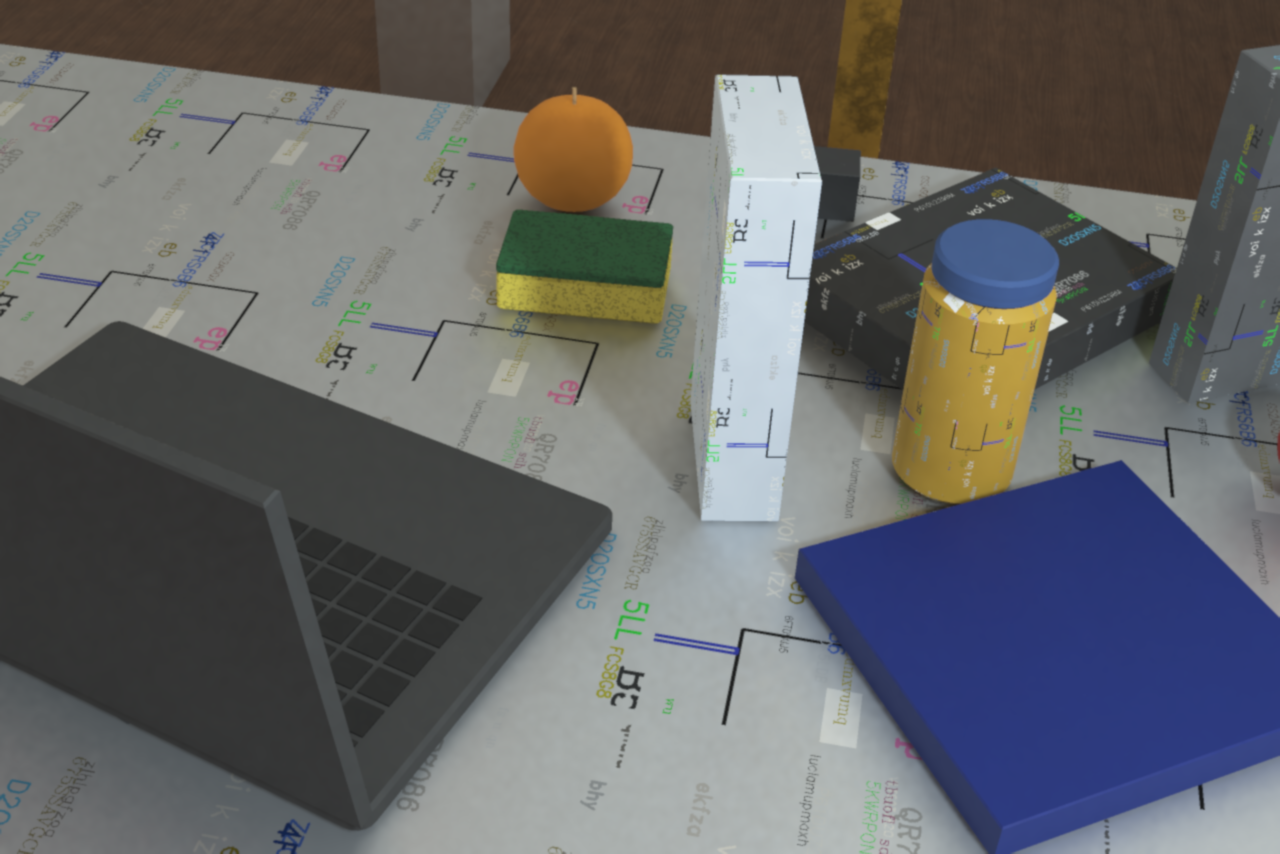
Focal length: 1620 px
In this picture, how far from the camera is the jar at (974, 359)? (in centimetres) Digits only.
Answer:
74.3
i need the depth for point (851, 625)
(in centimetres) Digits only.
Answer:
71.1
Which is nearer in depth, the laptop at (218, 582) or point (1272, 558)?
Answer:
laptop at (218, 582)
